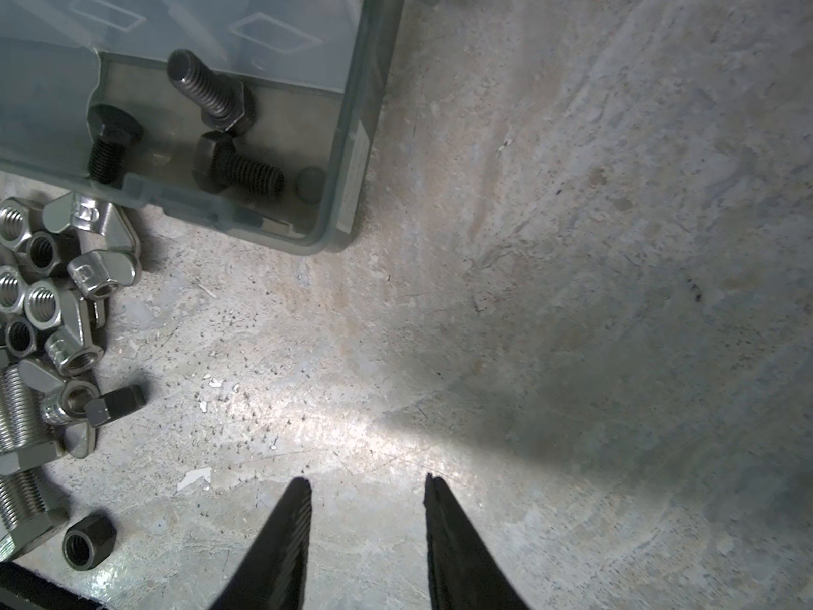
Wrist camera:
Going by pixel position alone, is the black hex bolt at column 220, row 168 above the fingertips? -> yep
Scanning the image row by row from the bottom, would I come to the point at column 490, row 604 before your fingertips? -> yep
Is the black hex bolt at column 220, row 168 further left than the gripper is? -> yep
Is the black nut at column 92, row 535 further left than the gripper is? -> yep
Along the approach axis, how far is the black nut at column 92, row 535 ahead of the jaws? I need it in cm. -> 4.6 cm
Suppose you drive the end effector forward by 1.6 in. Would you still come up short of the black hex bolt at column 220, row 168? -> yep
